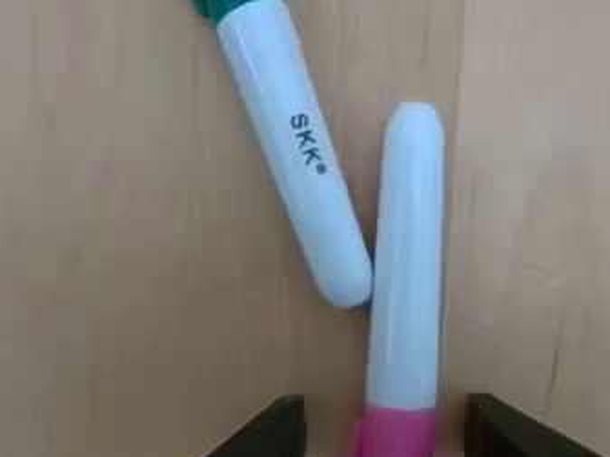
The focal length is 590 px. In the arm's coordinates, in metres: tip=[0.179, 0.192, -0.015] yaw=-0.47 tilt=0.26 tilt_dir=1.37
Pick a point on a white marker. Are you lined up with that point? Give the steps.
White marker: pixel (248, 11)
Spot straight below the gripper: (378, 416)
Gap right in the image ~ -0.021 m
Gap up in the image ~ 0.068 m
Image right, in the arm's axes = (cos(yaw), sin(yaw)) = (cos(-0.47), sin(-0.47)) = (0.892, -0.453)
Image up, in the arm's axes = (-sin(yaw), cos(yaw)) = (0.453, 0.892)
Move = gap right * image right + gap up * image up = -0.021 * (0.892, -0.453) + 0.068 * (0.453, 0.892) = (0.012, 0.070) m
New position = tip + move = (0.179, 0.192) + (0.012, 0.070) = (0.191, 0.262) m
Distance to move = sqrt(0.012**2 + 0.070**2) = 0.071 m
Lined up (within 0.02 m)? 0.071 >= 0.02, so no
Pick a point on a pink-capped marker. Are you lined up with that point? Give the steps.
Pink-capped marker: pixel (394, 437)
Spot straight below the gripper: (378, 416)
Gap right in the image ~ 0.002 m
Gap up in the image ~ 0.000 m
Image right, in the arm's axes = (cos(yaw), sin(yaw)) = (cos(-0.47), sin(-0.47)) = (0.892, -0.453)
Image up, in the arm's axes = (-sin(yaw), cos(yaw)) = (0.453, 0.892)
Move = gap right * image right + gap up * image up = 0.002 * (0.892, -0.453) + 0.000 * (0.453, 0.892) = (0.002, -0.001) m
New position = tip + move = (0.179, 0.192) + (0.002, -0.001) = (0.181, 0.191) m
Distance to move = sqrt(0.002**2 + (-0.001)**2) = 0.002 m
Lined up (within 0.02 m)? 0.002 < 0.02, so yes
